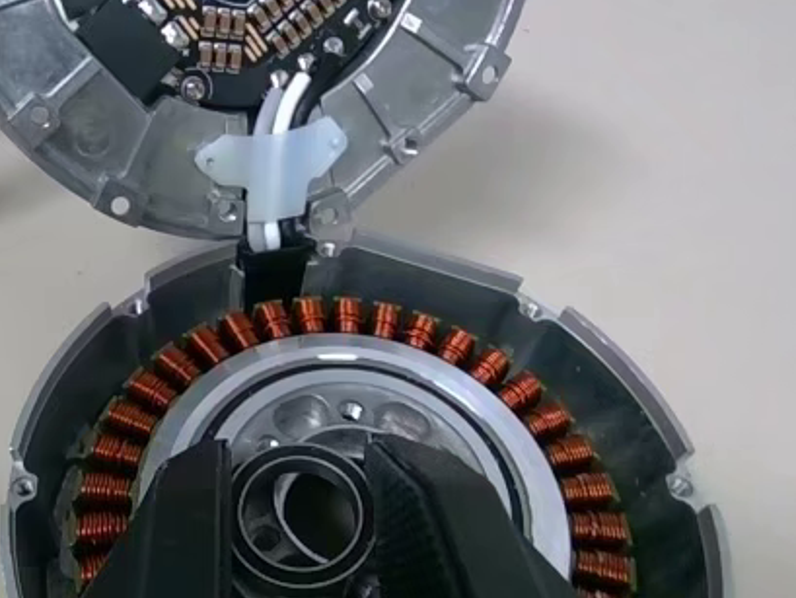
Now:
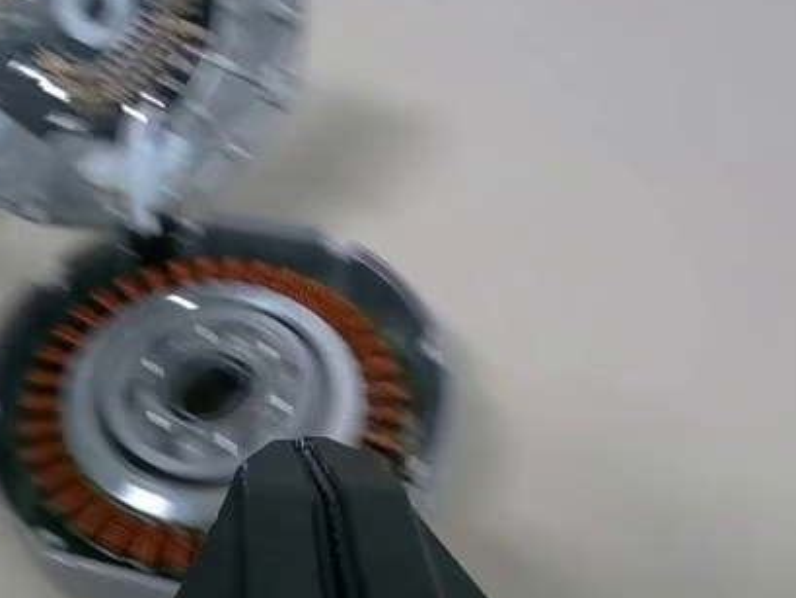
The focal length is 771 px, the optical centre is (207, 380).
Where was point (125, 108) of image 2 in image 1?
[270, 74]
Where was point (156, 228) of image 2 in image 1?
[285, 249]
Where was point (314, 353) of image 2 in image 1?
[500, 461]
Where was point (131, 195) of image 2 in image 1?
[259, 199]
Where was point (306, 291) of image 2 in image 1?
[485, 364]
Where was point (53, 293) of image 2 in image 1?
[137, 327]
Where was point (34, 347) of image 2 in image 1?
[107, 405]
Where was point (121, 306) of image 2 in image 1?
[231, 357]
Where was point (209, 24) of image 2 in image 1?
out of view
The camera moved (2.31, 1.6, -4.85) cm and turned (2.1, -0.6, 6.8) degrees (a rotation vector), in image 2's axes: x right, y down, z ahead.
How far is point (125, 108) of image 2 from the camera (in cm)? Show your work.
In image 1: (270, 74)
Lens distortion: small
Corrected for the turn = (270, 74) rotated by (-2.1, 0.6, -6.8) degrees = (243, 100)
Disparity in x = 243 − 125 = 118 px
Pixels from centre = 243 − 207 = 36 px
Depth = (focal length × move right − pixels from centre × move ahead) / disparity = (771 × 2.31 − 36 × (-4.85)) / 118 = (1781.01 − (-174.6)) / 118 = 1955.61 / 118 = 16.6 cm
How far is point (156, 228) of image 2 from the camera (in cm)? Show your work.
In image 1: (285, 249)
Lens distortion: small
Corrected for the turn = (285, 249) rotated by (-2.1, 0.6, -6.8) degrees = (278, 269)
Disparity in x = 278 − 156 = 122 px
Pixels from centre = 278 − 207 = 71 px
Depth = (focal length × move right − pixels from centre × move ahead) / disparity = (771 × 2.31 − 71 × (-4.85)) / 122 = (1781.01 − (-344.35)) / 122 = 2125.36 / 122 = 17.4 cm
